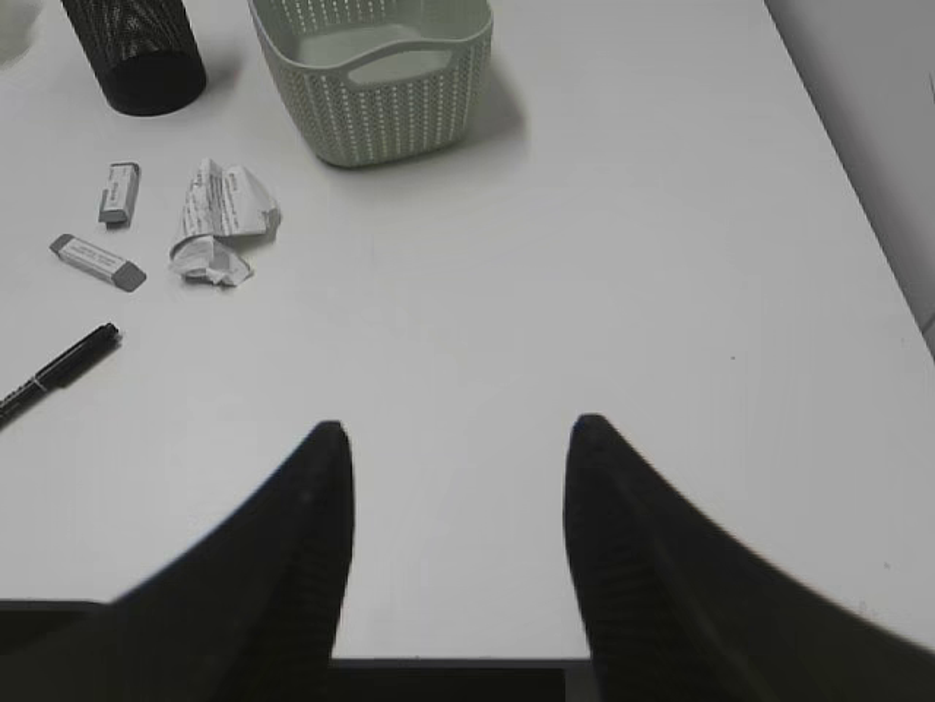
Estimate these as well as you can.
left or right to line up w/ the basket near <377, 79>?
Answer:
I'm going with left.
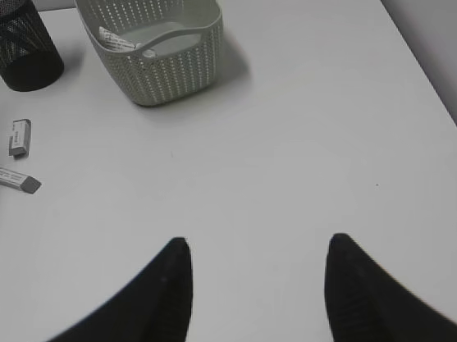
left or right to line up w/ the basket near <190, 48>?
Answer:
I'm going with left.
